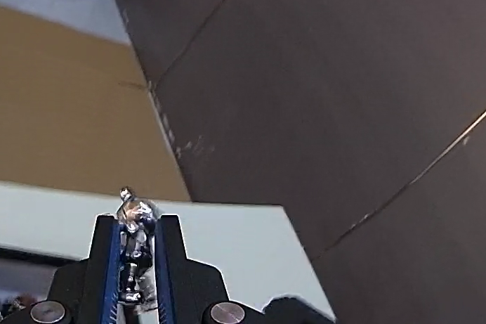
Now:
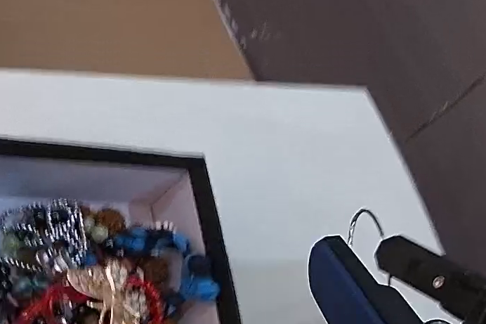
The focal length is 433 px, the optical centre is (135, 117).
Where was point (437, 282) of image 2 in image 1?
moved
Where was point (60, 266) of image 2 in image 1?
out of view
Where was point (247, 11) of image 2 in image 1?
[184, 123]
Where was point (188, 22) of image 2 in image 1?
[127, 130]
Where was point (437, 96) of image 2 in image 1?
[358, 208]
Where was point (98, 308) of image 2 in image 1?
out of view
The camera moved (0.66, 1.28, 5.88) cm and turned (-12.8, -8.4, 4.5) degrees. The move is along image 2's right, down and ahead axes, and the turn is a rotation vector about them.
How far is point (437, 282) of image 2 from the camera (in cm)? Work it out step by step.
Same point in image 1: it moved, so can't triangulate
Depth ~ 14.2 cm
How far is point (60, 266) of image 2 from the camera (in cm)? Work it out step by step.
Same point in image 1: out of view, so can't triangulate
Depth ~ 17.3 cm
